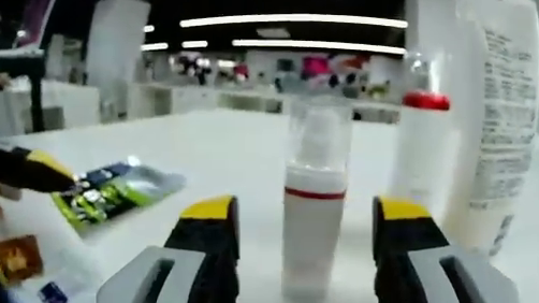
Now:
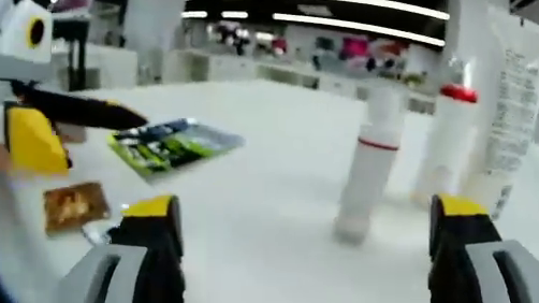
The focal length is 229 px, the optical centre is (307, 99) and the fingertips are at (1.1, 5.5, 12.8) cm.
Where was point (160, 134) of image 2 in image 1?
[99, 180]
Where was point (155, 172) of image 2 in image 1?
[88, 225]
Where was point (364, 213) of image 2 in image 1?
[317, 267]
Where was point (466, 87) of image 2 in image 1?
[434, 92]
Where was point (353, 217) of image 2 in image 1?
[303, 272]
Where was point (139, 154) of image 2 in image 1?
[75, 204]
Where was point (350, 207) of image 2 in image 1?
[297, 260]
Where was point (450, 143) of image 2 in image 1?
[423, 160]
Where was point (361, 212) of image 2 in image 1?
[312, 267]
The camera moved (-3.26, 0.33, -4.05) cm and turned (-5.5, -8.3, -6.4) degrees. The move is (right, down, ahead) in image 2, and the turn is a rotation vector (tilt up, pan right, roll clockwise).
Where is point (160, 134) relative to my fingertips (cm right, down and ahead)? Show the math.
In image 1: (99, 180)
Lens distortion: too large to triangulate
Estimated depth ~ 26.3 cm
Right of the camera ~ -20.0 cm
Down from the camera ~ 4.8 cm
Offset = (right, down, depth) - fingertips = (-20.0, 4.8, 26.3) - (1.1, 5.5, 12.8) = (-21.1, -0.7, 13.5) cm
Between the fingers? no
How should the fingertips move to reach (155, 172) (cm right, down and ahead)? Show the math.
In image 1: (88, 225)
Lens distortion: too large to triangulate
Estimated depth ~ 18.1 cm
Right of the camera ~ -15.0 cm
Down from the camera ~ 7.2 cm
Offset = (right, down, depth) - fingertips = (-15.0, 7.2, 18.1) - (1.1, 5.5, 12.8) = (-16.1, 1.7, 5.3) cm
Between the fingers? no
